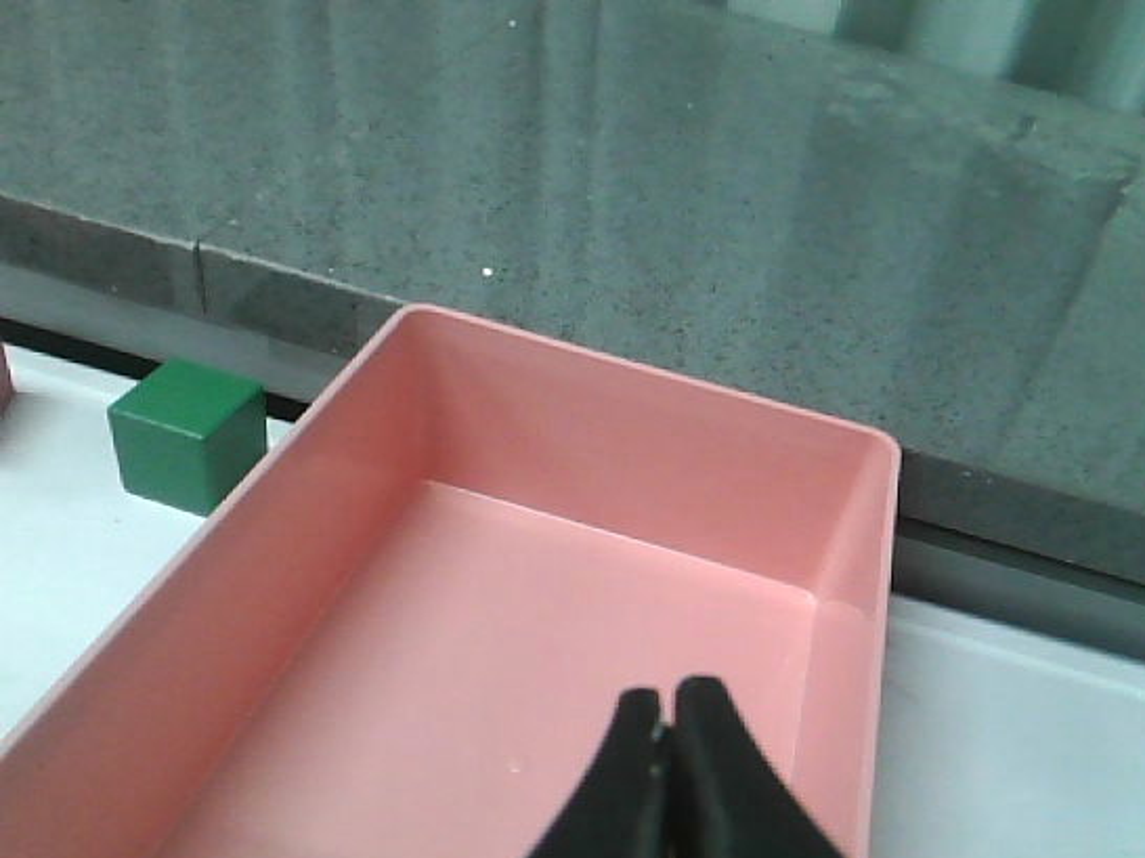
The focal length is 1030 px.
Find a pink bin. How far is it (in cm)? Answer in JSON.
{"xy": [342, 714], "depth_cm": 41.9}
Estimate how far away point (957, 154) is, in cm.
81.2
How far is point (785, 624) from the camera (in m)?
0.508
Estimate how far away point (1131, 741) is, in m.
0.498
